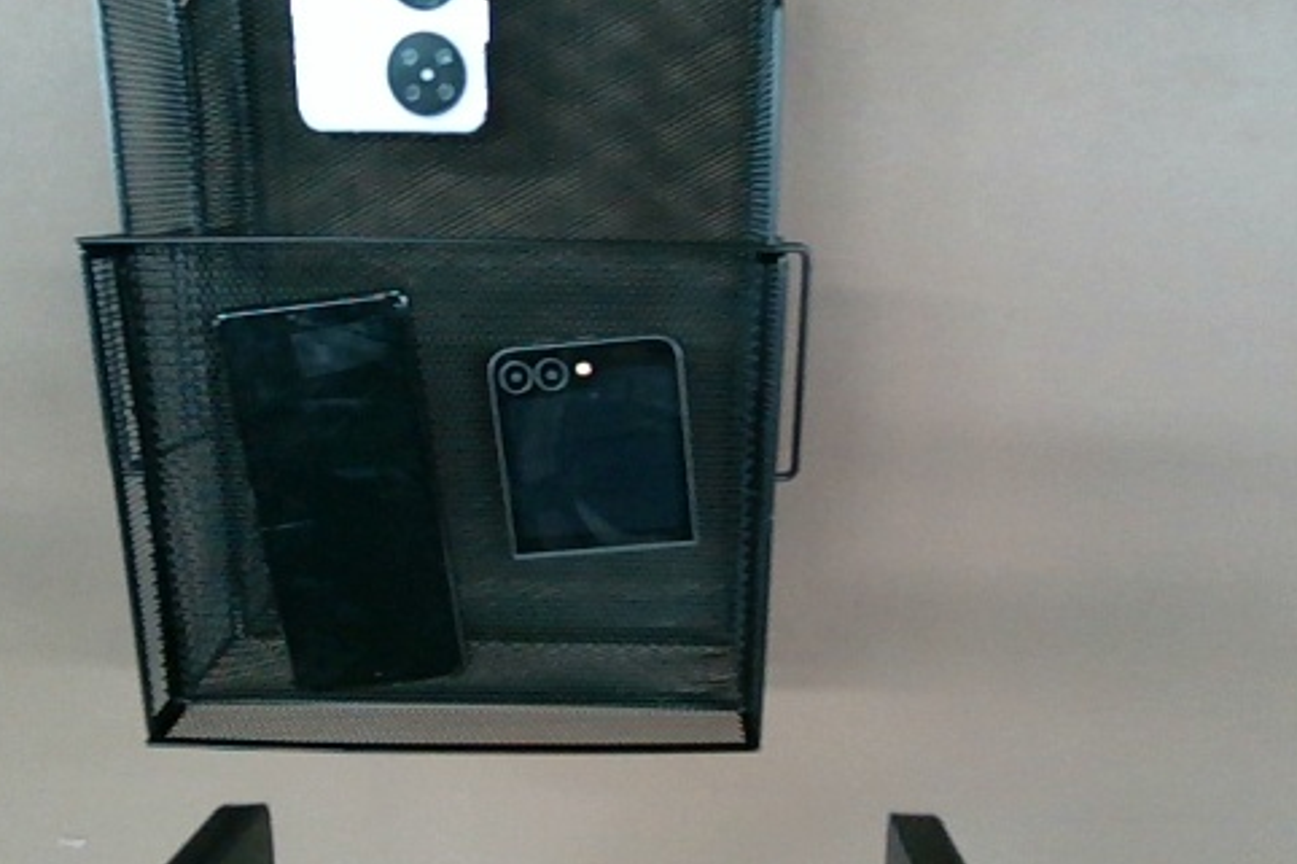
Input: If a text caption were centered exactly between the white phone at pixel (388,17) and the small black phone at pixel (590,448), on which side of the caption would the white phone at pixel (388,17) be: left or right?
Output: left
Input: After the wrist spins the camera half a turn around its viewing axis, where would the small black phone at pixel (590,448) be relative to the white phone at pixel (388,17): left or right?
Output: left
